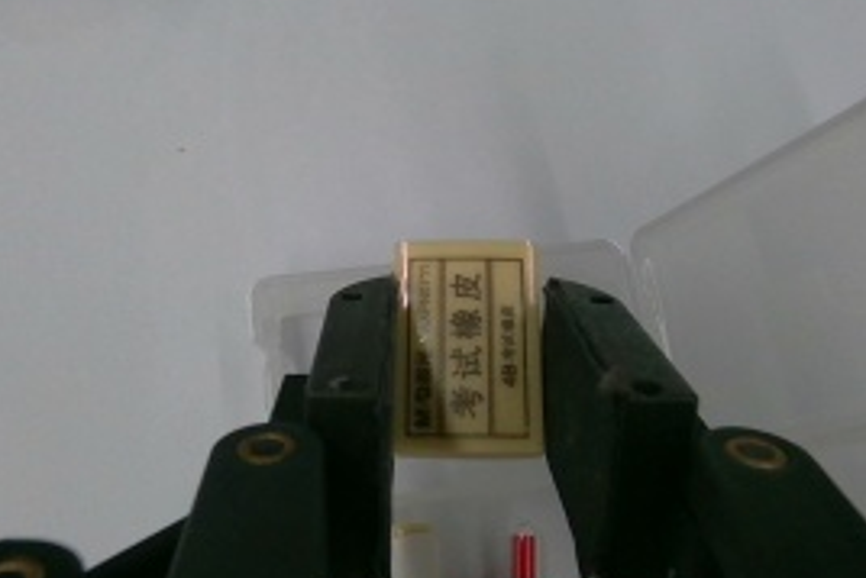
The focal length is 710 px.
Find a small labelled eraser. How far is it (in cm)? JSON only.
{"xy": [470, 379], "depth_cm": 9.6}
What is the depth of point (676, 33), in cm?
17.6
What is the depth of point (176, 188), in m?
0.161
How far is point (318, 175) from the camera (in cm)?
16.2
